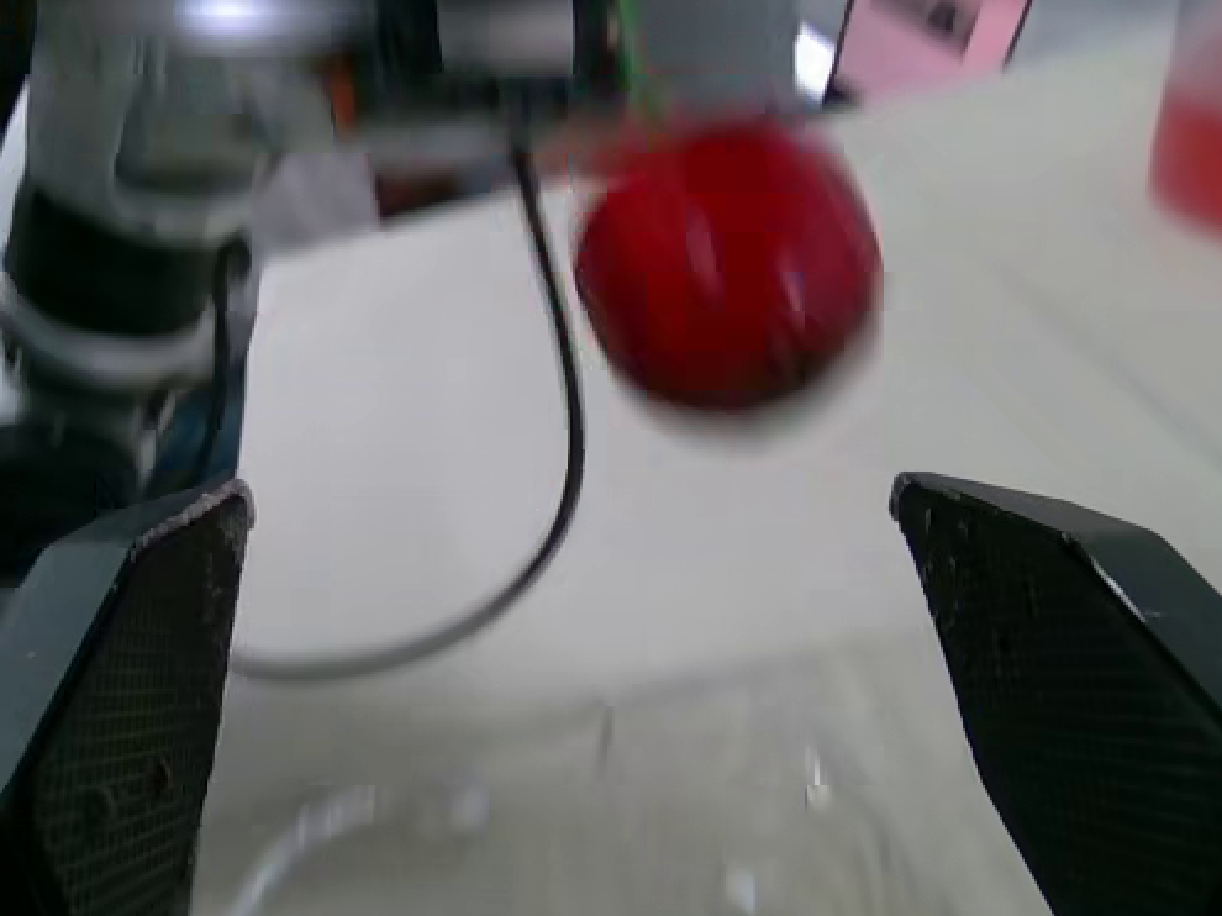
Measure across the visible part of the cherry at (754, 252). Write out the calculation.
Real size ≈ 2.9 cm
Edge pixels: (590, 321), (865, 206)
Size in the image = √((865 - 590)² + (321 - 206)²) = 298 px
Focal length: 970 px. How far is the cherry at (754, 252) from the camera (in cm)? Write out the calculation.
Distance from the camera = focal length × real size / size in the image = 970 × 2.9 / 298 = 9.4 cm
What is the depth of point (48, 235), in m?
0.252
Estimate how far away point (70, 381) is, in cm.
27.6
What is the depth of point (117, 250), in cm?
25.5
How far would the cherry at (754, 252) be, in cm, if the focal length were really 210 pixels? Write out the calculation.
Distance from the camera = focal length × real size / size in the image = 210 × 2.9 / 298 = 2.0 cm
